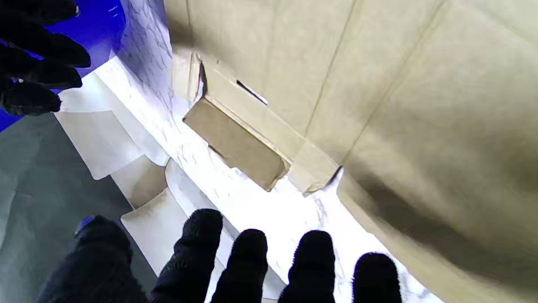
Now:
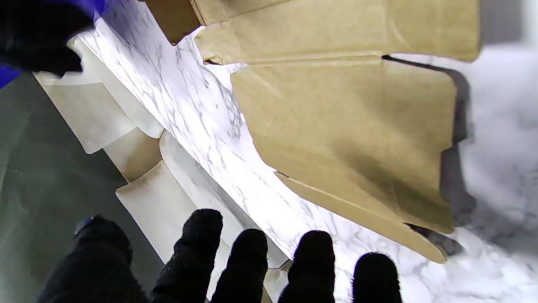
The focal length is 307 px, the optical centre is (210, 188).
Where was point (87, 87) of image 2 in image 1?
[97, 114]
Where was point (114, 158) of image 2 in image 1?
[120, 185]
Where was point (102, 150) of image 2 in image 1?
[109, 177]
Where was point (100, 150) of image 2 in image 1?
[107, 177]
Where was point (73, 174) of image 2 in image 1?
[80, 199]
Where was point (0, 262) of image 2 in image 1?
[3, 286]
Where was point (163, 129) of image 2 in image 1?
[169, 157]
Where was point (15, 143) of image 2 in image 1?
[25, 167]
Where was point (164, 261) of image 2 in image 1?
hidden
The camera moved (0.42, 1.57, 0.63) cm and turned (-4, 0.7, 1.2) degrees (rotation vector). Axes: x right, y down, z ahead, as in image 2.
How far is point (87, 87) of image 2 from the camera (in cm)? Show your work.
Same point in image 1: (97, 114)
Lens distortion: small
Corrected for the turn = (97, 114) rotated by (4, -0.7, -1.2) degrees = (89, 93)
Parallax in y = 93 - 87 = 6 px, too small to triangulate
Depth by eye ~ 85.2 cm
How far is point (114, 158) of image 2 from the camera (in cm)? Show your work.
Same point in image 1: (120, 185)
Lens distortion: small
Corrected for the turn = (120, 185) rotated by (4, -0.7, -1.2) degrees = (115, 165)
Parallax in y = 165 - 158 = 7 px, too small to triangulate
Depth by eye ~ 78.6 cm
